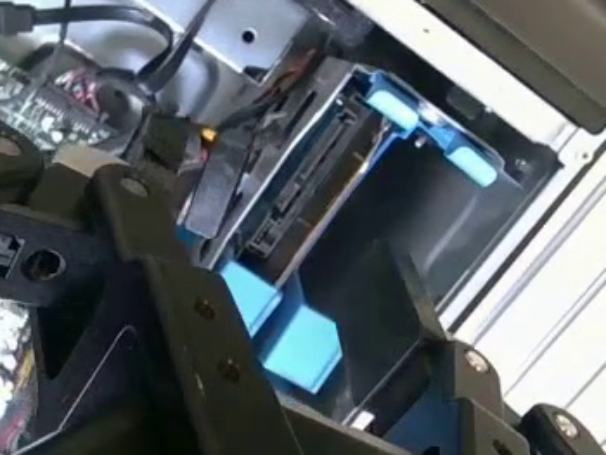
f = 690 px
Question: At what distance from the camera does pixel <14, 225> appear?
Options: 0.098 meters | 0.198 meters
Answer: 0.098 meters

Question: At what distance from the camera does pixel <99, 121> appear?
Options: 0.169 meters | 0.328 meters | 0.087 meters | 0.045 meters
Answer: 0.328 meters

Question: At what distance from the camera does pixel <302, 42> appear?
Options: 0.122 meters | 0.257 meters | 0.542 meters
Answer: 0.257 meters

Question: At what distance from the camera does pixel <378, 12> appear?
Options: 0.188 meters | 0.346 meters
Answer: 0.188 meters

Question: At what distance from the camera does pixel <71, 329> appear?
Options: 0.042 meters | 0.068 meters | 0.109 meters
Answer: 0.109 meters

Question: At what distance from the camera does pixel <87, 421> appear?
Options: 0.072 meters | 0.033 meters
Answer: 0.072 meters

